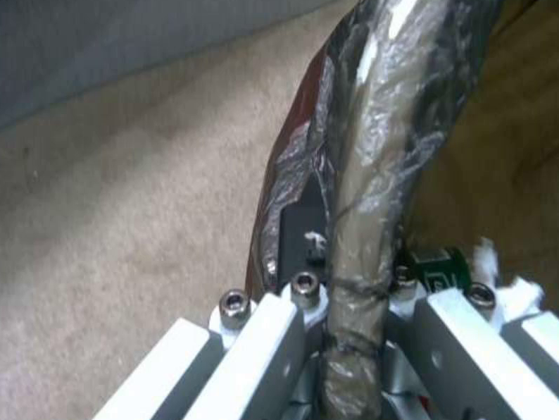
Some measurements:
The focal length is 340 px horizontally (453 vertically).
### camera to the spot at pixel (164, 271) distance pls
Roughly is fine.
about 15 inches

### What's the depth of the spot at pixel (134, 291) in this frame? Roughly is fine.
about 15 inches

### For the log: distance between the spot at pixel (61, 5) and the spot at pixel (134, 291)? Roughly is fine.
about 11 inches

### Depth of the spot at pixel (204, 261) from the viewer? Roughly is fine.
about 16 inches

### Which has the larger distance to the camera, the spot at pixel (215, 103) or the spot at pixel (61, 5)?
the spot at pixel (215, 103)

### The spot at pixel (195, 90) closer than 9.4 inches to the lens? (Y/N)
N

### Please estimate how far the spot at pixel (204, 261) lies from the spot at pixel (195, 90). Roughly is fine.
about 9 inches

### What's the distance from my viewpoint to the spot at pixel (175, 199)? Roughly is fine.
about 17 inches

